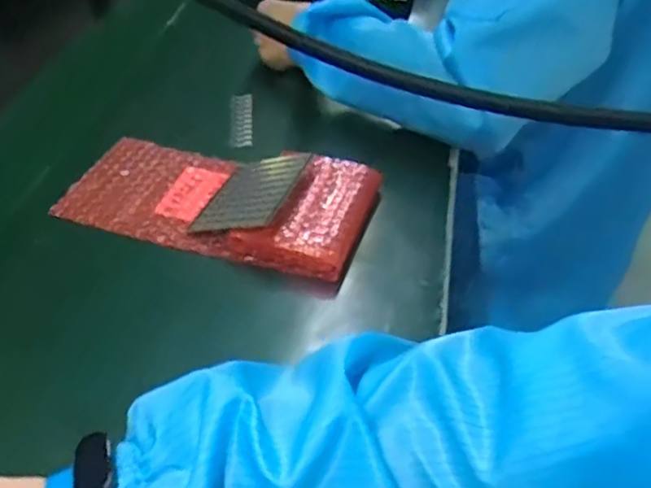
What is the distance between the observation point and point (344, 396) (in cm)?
31.8

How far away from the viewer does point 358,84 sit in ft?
1.96

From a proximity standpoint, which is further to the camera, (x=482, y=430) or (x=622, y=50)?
(x=622, y=50)

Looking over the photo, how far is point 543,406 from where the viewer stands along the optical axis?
0.27 metres

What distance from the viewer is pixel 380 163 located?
753 millimetres

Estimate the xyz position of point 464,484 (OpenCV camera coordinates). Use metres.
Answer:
(0.068, 0.117, 0.306)

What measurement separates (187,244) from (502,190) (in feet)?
1.44

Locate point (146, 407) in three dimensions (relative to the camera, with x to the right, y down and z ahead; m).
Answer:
(-0.098, 0.089, 0.343)

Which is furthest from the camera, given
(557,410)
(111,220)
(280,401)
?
(111,220)

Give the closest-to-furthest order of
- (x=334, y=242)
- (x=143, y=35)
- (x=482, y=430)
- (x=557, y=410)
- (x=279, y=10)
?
(x=557, y=410)
(x=482, y=430)
(x=334, y=242)
(x=279, y=10)
(x=143, y=35)

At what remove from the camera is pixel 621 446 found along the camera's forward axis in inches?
9.72

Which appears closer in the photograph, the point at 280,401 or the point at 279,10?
the point at 280,401

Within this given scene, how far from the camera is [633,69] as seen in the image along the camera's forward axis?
0.78m

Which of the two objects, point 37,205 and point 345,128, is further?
point 345,128

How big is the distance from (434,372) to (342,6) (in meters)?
0.42

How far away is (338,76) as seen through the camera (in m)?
0.61

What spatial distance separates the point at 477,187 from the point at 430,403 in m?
0.50

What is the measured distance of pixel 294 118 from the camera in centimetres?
76.1

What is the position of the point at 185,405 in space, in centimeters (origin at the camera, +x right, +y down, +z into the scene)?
(-7.5, 8.7, 33.8)

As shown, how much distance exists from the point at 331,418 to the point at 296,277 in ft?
0.67

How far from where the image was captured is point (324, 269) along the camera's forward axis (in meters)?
0.49

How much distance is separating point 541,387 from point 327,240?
0.24 m

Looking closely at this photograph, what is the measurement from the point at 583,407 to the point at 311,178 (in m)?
0.34
